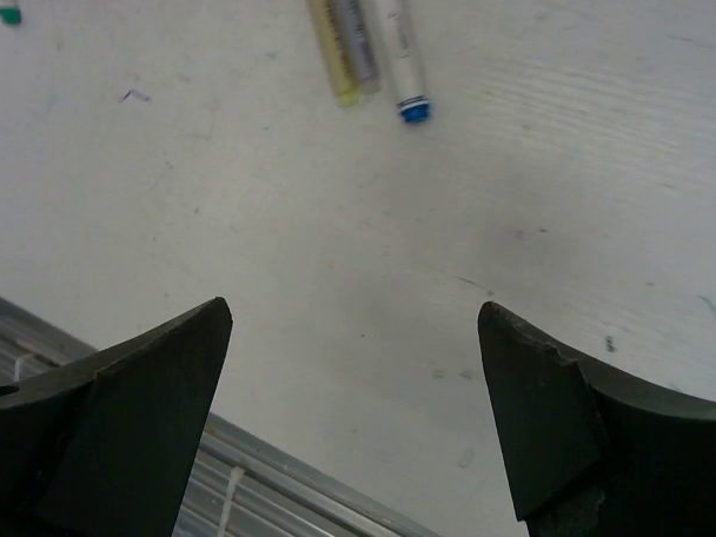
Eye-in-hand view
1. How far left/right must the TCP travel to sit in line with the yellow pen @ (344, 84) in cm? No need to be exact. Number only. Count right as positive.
-1
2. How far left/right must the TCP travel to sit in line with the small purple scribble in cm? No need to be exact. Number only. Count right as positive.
-15
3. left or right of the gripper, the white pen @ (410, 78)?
right
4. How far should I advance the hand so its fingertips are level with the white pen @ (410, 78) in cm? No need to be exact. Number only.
14
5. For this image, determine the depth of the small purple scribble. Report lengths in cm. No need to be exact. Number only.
29
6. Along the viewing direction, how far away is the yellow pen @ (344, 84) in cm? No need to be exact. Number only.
24
